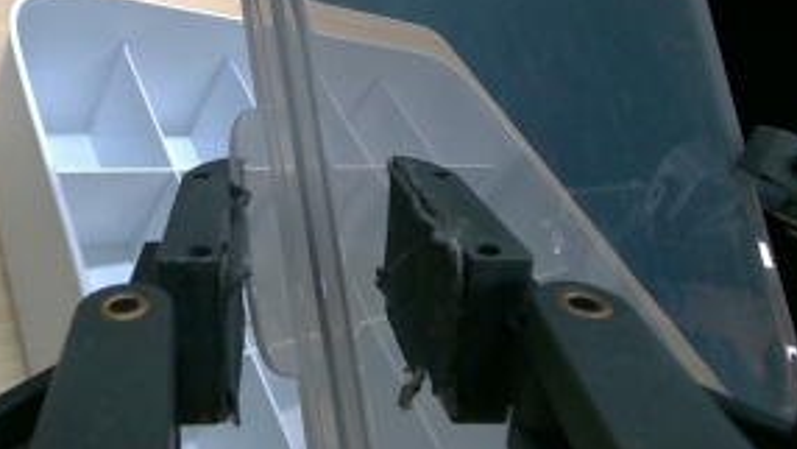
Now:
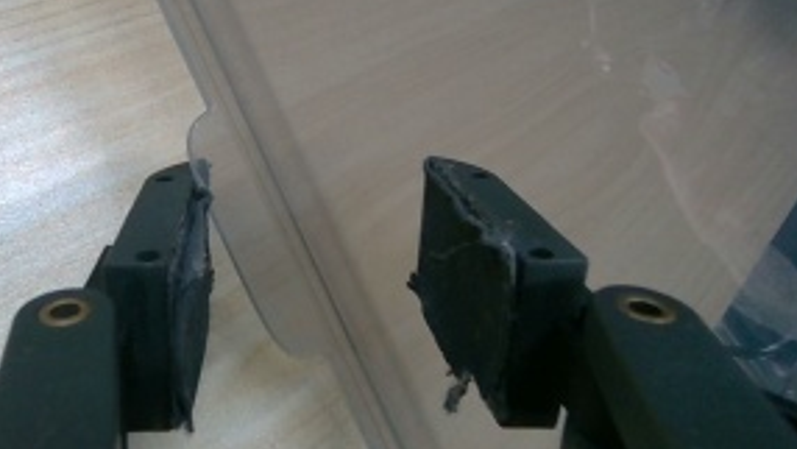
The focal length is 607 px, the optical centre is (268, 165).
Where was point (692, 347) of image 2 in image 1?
on the gripper
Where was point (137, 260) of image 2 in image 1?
on the gripper
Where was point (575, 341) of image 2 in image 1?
on the gripper
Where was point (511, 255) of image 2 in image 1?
on the gripper
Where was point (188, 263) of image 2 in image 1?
on the gripper
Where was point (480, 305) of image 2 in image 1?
on the gripper
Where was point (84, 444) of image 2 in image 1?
on the gripper
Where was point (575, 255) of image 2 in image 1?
on the gripper
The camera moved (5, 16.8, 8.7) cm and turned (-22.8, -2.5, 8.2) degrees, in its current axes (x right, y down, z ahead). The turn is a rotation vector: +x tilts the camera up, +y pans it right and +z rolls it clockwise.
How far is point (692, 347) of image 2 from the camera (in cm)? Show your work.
Match in image 1: it moves with the camera, so can't triangulate
Depth ≈ 6.0 cm
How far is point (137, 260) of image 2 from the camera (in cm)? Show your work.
Match in image 1: it moves with the camera, so can't triangulate
Depth ≈ 6.9 cm
